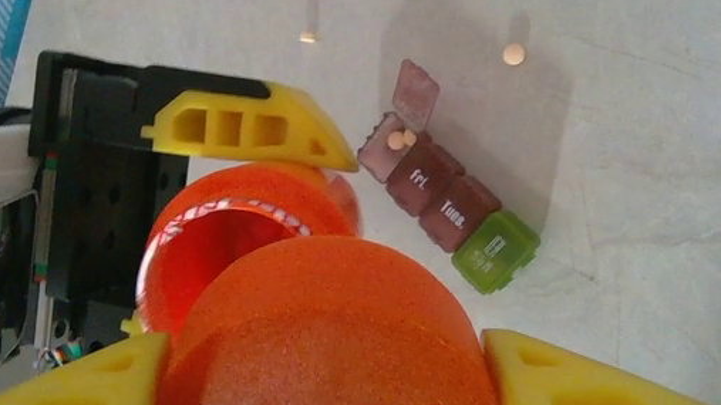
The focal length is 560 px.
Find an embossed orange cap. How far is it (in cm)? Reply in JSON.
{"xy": [327, 373], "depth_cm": 7.4}
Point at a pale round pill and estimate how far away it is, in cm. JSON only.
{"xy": [514, 56], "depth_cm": 30.8}
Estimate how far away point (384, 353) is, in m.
0.073
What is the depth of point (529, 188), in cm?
30.6
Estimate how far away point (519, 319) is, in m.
0.309
